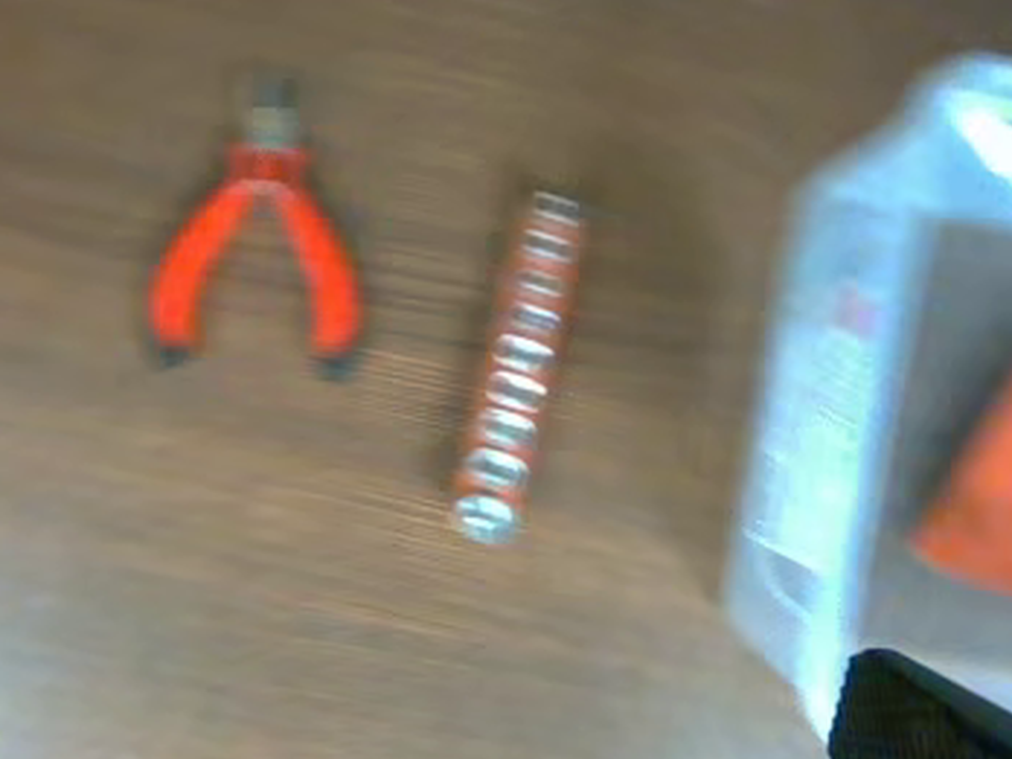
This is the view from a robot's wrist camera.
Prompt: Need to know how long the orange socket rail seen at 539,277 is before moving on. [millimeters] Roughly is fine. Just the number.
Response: 122

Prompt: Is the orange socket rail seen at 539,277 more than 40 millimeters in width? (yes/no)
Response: No.

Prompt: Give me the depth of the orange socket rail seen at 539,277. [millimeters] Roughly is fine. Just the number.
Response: 328

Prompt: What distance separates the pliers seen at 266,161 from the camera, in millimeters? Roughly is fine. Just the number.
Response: 331

